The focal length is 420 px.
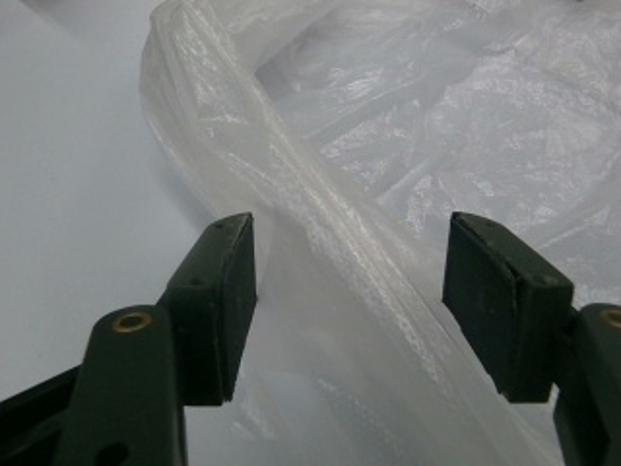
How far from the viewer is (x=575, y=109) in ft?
0.527

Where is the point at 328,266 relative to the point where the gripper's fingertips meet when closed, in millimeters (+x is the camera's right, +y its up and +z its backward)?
(-7, -4, -22)

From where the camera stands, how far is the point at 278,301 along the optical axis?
153mm

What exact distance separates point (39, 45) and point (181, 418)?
0.962 feet

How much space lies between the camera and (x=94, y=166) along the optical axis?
0.209m

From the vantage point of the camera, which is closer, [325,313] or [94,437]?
[94,437]

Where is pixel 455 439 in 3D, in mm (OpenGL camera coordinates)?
(37, -53, -106)

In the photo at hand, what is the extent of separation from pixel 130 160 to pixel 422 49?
0.147 m

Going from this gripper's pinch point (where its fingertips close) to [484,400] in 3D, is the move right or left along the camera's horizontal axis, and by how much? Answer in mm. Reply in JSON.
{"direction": "right", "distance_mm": 31}

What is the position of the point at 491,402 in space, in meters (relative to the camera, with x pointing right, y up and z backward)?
(0.046, -0.043, -0.104)

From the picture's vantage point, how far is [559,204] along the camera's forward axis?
146 millimetres

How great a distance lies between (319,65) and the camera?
20.4cm

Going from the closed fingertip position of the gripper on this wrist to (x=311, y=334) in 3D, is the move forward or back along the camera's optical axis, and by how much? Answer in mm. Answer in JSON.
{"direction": "forward", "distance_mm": 36}

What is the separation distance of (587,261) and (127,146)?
20.2 cm

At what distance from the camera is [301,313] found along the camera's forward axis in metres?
0.149

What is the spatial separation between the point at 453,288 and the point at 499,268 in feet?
0.073

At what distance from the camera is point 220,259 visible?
79mm

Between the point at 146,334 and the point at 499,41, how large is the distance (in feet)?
0.625

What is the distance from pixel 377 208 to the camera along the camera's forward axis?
0.162 meters

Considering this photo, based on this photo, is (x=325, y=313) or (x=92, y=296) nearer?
(x=325, y=313)

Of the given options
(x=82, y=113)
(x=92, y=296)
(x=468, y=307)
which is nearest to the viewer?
(x=468, y=307)

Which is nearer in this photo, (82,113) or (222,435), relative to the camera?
(222,435)

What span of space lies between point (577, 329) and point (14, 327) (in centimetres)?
20.1

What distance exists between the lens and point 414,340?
11.5 cm

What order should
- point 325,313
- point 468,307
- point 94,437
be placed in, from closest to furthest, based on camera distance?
1. point 94,437
2. point 468,307
3. point 325,313

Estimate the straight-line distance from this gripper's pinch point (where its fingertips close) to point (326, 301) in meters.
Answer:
0.032

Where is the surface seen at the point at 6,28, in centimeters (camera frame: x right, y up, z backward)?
(-19.8, 13.4, -28.2)
